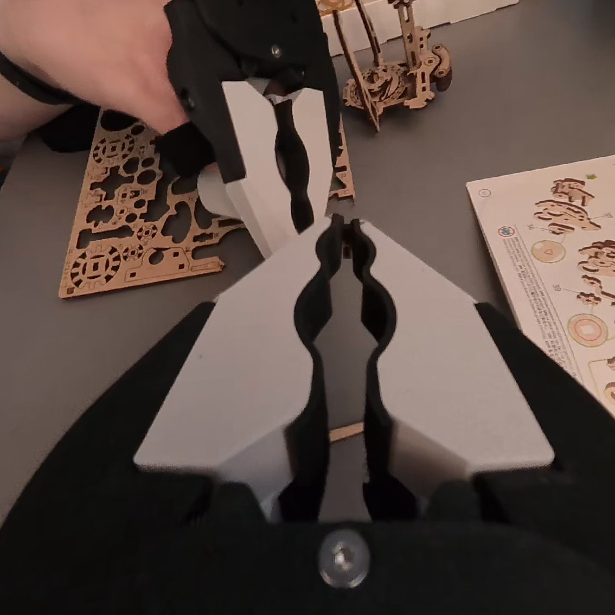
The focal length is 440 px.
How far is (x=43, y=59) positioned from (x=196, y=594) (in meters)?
0.285

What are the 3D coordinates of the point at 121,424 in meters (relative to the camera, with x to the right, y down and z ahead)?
(-0.029, 0.018, 0.076)

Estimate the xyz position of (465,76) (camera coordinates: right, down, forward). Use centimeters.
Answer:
(11.3, -16.6, 28.4)

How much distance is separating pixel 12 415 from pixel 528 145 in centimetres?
32.2

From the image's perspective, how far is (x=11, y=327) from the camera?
28.3 cm

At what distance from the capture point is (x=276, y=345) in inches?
3.41

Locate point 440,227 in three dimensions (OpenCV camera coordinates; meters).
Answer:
(0.075, -0.046, 0.233)

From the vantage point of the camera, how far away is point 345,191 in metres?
0.258

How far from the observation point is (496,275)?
0.210m

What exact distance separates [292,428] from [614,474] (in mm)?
48

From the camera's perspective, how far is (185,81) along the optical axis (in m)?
0.171

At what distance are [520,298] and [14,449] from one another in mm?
254

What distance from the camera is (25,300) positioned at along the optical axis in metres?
0.291

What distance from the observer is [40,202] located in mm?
339

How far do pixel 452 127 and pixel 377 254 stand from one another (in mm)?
203

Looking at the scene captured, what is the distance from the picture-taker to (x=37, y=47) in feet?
0.785

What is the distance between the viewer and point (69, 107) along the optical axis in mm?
344
